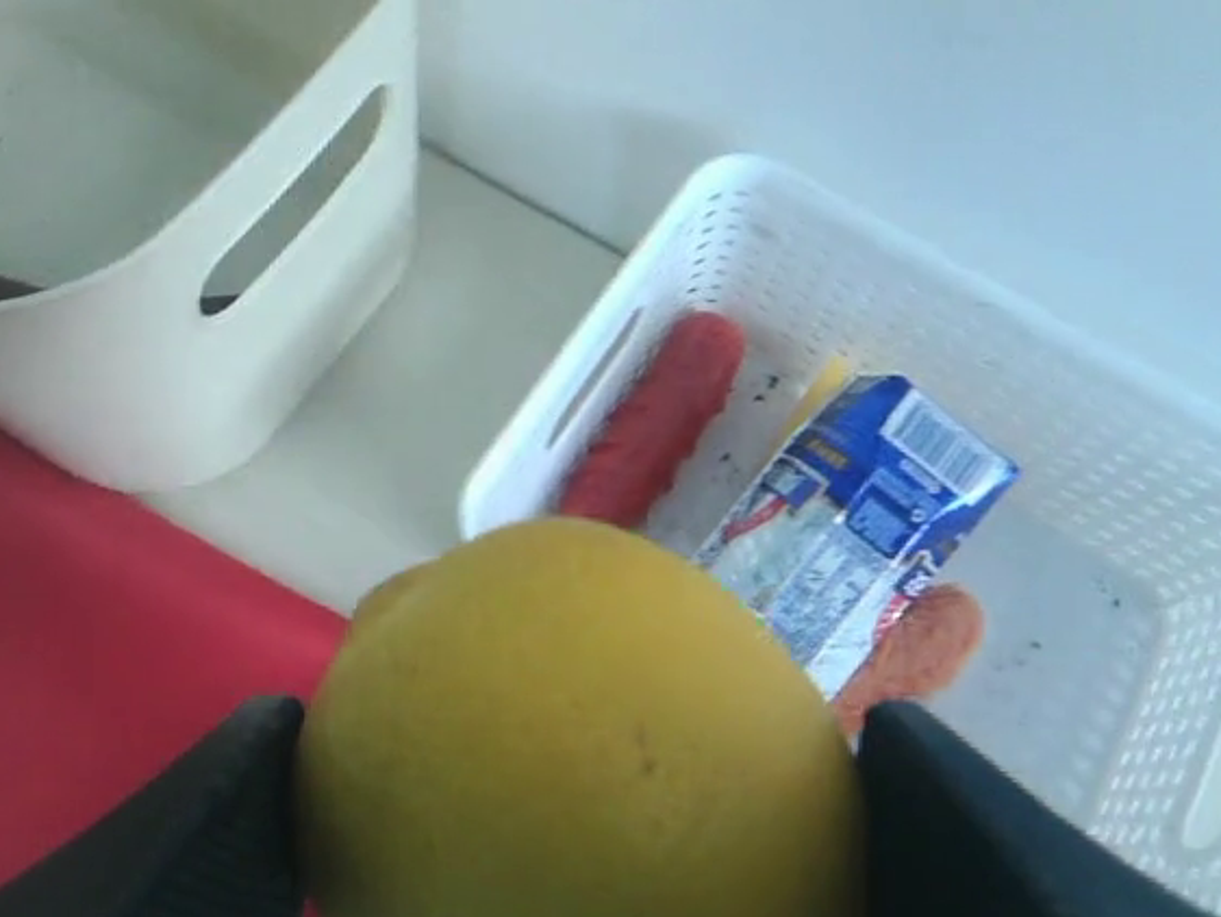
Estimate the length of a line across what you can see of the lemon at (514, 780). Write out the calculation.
Real size ≈ 5.3 cm
Edge pixels: (300, 780), (854, 780)
Size in pixels = 854 − 300 = 554 px
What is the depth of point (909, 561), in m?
0.286
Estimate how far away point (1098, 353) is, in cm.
29.6
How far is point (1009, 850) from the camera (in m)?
0.084
